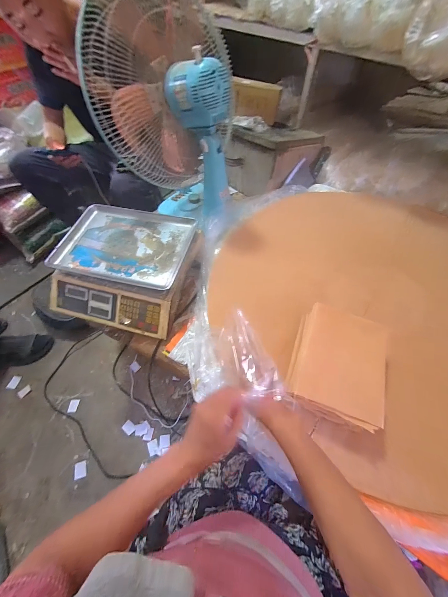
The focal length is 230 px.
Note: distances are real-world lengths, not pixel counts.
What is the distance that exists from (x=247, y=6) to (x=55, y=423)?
1.677 metres

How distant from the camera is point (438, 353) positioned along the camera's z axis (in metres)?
0.611

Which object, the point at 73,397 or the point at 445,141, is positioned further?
the point at 73,397

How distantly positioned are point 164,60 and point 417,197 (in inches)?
36.82

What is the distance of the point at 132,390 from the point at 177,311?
0.528 m

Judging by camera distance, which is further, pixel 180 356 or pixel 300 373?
pixel 180 356

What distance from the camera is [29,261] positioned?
126.2 centimetres

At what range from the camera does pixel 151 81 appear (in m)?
0.538

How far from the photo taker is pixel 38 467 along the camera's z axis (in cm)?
81.4

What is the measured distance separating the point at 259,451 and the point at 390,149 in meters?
1.000

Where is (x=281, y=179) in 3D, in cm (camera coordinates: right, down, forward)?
(20.1, -41.3, 80.7)

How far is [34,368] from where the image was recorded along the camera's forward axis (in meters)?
1.005

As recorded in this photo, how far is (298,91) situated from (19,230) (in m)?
1.482

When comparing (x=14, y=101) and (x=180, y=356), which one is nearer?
(x=180, y=356)

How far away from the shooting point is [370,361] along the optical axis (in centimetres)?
44.9

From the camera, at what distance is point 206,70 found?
1.530ft

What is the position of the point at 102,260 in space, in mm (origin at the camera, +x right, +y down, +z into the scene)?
(-312, -97, 595)

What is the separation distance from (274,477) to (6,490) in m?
0.933

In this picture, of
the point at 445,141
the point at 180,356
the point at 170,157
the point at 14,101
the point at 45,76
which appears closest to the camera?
the point at 180,356

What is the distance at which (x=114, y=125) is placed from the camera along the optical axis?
22.28 inches

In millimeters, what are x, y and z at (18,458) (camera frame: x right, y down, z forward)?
(-731, 569, 825)

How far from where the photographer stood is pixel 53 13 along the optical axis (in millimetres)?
688

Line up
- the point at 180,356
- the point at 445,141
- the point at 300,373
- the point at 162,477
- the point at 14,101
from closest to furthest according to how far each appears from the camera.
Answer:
the point at 162,477 < the point at 300,373 < the point at 180,356 < the point at 445,141 < the point at 14,101
